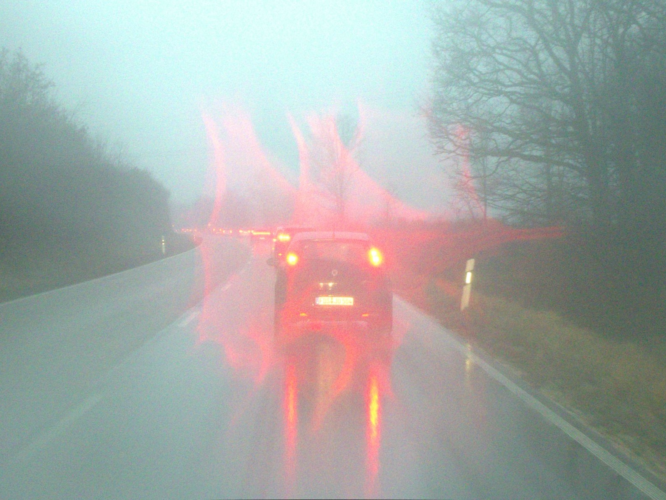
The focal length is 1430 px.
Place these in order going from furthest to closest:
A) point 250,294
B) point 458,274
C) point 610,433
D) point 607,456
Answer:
point 458,274 → point 250,294 → point 610,433 → point 607,456

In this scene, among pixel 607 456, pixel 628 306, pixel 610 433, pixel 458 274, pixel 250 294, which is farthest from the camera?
pixel 628 306

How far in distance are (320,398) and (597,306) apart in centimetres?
2766

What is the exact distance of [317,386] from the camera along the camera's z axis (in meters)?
18.9

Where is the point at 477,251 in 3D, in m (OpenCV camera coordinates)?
(2.49, 0.02, 24.62)

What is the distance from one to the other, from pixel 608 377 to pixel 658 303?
32.7 metres

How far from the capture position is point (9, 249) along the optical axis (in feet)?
150

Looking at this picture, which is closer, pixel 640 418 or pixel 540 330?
pixel 640 418

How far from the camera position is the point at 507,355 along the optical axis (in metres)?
16.8

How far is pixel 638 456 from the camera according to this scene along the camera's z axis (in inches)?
385

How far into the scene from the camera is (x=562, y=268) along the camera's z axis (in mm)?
47242

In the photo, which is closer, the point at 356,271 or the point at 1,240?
the point at 356,271

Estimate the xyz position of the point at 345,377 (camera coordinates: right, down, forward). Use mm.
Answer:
(164, 1672, 18902)

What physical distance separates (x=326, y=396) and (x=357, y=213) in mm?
2433

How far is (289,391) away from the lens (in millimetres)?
18888

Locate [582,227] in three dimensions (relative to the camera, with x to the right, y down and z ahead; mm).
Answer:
(8004, -727, 45712)

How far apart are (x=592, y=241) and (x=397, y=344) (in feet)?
95.1

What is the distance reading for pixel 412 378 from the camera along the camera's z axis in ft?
61.5

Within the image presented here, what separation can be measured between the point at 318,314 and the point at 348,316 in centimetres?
40

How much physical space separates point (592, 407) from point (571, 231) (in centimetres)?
3384

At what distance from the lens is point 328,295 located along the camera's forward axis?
1892cm

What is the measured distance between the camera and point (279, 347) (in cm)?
1896

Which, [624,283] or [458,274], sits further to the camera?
[624,283]
